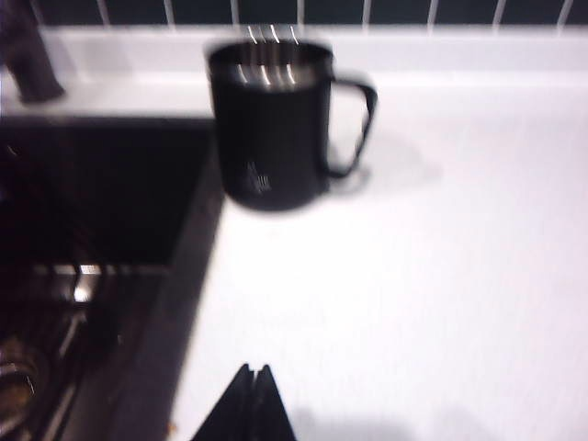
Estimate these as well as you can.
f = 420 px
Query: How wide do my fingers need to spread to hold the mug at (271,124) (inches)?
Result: 4.2 inches
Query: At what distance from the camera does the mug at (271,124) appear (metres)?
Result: 0.263 metres
